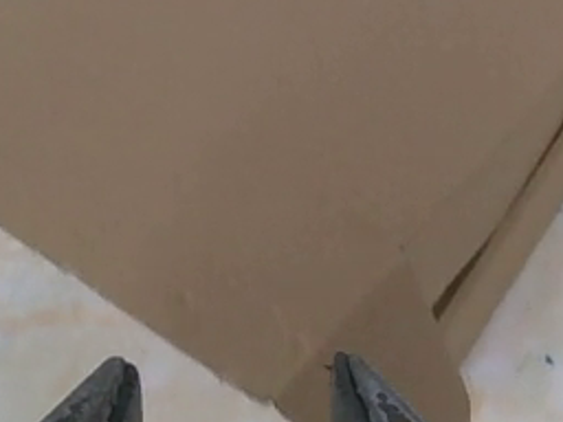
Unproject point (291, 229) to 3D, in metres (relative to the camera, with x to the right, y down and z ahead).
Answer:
(0.002, 0.005, 0.245)

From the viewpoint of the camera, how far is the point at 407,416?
0.11 metres

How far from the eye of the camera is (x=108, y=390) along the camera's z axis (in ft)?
0.40

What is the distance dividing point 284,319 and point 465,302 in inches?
4.88

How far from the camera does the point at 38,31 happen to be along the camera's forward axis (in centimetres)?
29.9

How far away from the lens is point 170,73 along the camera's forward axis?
0.28 meters

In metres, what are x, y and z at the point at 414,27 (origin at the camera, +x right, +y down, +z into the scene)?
(0.042, -0.058, 0.307)

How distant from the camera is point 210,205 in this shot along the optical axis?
9.80 inches

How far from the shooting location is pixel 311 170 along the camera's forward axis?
0.26 m

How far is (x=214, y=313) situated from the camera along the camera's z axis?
22.5 centimetres

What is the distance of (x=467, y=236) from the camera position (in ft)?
0.94

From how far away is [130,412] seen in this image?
0.401 ft

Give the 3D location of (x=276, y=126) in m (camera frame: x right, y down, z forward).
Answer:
(-0.002, -0.024, 0.272)
